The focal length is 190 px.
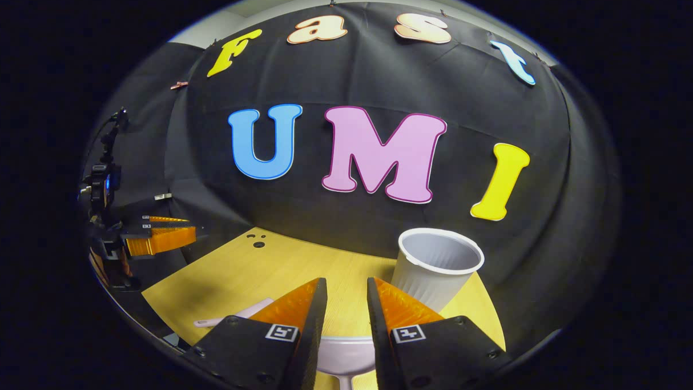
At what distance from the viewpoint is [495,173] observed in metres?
0.42

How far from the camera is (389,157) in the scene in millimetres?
486

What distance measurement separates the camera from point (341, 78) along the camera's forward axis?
430 mm

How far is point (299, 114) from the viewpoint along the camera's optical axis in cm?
48.6

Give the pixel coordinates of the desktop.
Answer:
(256, 272)

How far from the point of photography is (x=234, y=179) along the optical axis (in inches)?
24.73

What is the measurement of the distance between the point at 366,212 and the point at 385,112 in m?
0.35

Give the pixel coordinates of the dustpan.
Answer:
(349, 357)

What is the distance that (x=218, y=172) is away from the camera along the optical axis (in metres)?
0.62

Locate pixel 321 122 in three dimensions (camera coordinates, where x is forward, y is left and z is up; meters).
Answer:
(0.495, 0.075, 0.242)

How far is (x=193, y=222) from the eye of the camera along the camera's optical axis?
0.54 metres

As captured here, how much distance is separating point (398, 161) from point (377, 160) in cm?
5.8

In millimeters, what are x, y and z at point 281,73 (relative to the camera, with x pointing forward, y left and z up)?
(448, 217, 459)

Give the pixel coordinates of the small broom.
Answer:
[258,306]

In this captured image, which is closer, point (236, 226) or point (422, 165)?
point (422, 165)

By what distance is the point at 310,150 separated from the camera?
53.8 cm

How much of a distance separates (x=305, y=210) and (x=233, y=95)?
0.59 m

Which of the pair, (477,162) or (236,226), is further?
(236,226)

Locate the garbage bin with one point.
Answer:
[436, 268]

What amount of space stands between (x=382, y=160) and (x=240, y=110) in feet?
1.74
